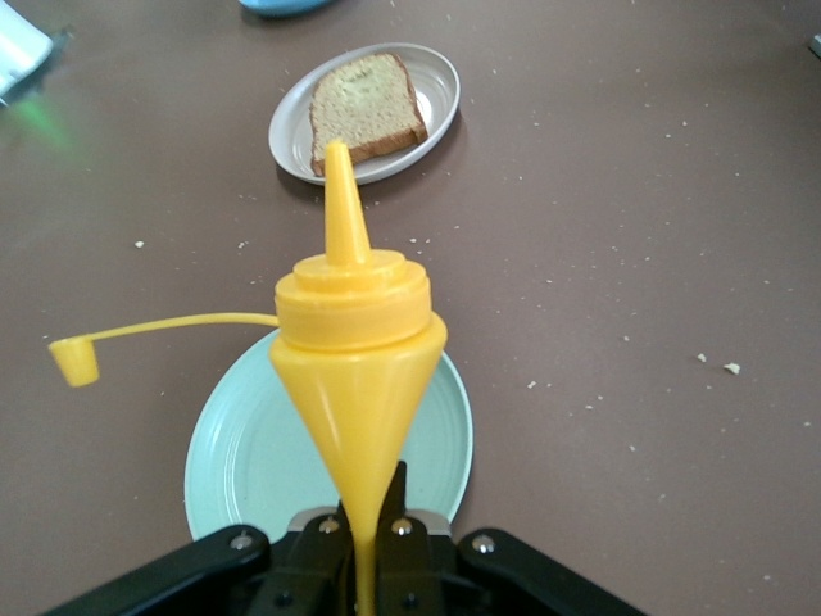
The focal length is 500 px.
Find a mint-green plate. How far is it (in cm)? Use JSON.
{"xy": [254, 469], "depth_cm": 34.7}
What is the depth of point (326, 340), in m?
0.121
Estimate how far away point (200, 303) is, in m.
0.446
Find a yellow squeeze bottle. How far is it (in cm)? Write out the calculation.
Pixel: (357, 347)
Opposite edges: (271, 358), (421, 398)
Size in pixels = √((421 - 271)² + (398 - 358)²) = 155 px
Real size ≈ 4.0 cm
Depth = focal length · real size / size in pixels = 500 · 4.0 / 155 = 12.9 cm
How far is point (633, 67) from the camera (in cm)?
46.0
